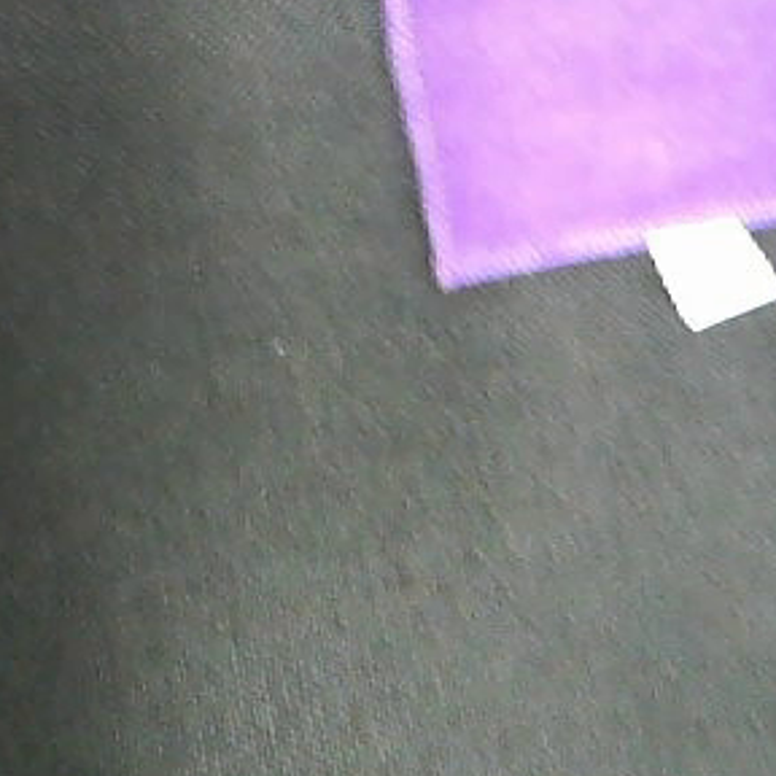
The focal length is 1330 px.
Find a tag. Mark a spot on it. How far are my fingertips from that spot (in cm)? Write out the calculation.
Where the fingertips would meet: at (438, 627), depth ~ 12.1 cm
Tag: at (718, 276), depth ~ 27.9 cm
Forward = object depth - fingertip depth = 27.9 - 12.1 = 15.8 cm
Right of the fingertips ~ 5.9 cm
Down from the fingertips ~ -3.2 cm
Straight-line distance = sqrt(forward**2 + right**2 + down**2) = sqrt(15.8**2 + 5.9**2 + (-3.2)**2) = 17.2 cm
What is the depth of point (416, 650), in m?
0.247
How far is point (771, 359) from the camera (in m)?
0.282
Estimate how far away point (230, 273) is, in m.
0.233
